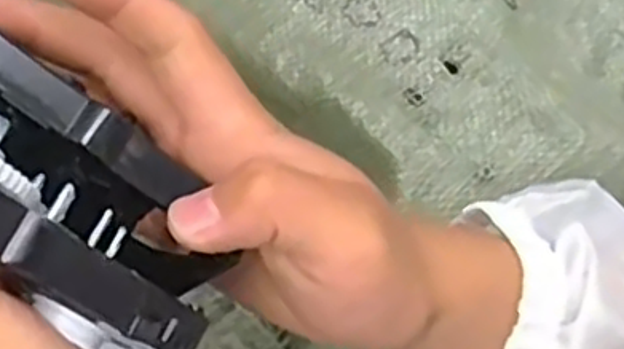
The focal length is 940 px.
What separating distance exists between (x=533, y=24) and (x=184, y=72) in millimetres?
252

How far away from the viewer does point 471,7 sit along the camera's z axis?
1.514 feet

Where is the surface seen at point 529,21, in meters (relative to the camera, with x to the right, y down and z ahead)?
(0.107, -0.076, 0.469)

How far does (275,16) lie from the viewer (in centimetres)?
45.4

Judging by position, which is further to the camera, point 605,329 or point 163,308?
point 605,329

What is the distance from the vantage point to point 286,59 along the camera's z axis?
0.444 m

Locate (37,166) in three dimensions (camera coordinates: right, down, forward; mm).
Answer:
(-85, -3, 289)

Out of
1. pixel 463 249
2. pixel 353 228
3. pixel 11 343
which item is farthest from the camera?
pixel 463 249

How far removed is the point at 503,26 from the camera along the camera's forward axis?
46.1 cm

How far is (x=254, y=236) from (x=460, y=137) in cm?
19.4

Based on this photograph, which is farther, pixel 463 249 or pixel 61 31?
pixel 463 249

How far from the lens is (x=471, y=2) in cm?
46.3

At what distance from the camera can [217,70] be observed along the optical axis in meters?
0.273

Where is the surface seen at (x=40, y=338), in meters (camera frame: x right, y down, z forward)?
(-0.070, 0.042, 0.244)

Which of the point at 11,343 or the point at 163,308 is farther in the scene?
the point at 163,308

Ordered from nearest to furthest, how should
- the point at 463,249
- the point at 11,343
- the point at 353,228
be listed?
the point at 11,343 < the point at 353,228 < the point at 463,249

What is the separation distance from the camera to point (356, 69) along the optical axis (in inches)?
17.43

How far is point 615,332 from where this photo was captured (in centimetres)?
32.6

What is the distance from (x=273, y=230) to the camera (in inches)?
10.16

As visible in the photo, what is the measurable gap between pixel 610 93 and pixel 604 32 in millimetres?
33

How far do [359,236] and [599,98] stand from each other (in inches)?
9.80

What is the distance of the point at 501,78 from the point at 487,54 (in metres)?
0.014

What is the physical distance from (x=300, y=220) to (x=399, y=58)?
0.209 metres
